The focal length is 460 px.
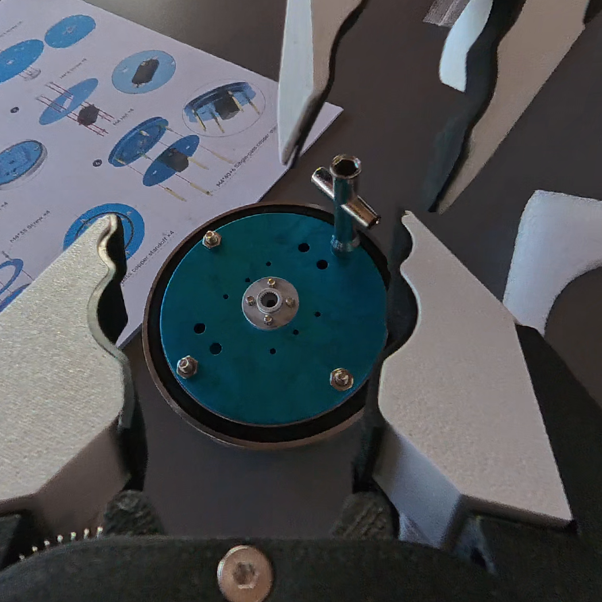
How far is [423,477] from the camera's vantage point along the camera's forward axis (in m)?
0.07

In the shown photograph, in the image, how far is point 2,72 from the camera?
0.888ft

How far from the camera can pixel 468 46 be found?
0.513 ft

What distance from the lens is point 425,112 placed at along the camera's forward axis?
23.2cm

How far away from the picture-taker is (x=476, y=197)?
20.9 cm

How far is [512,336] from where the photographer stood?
9.1cm

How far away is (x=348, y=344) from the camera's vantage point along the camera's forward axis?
0.16 m

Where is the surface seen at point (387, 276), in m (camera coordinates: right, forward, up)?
(0.030, 0.170, 0.011)

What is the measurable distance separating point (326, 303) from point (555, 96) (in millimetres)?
169

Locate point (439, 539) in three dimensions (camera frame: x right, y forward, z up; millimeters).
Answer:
(19, 71, -33)

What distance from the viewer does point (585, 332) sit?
181 millimetres

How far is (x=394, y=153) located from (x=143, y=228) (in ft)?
0.41

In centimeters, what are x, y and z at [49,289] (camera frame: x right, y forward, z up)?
(-5.5, 9.5, 0.3)

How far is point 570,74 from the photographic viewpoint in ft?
0.78
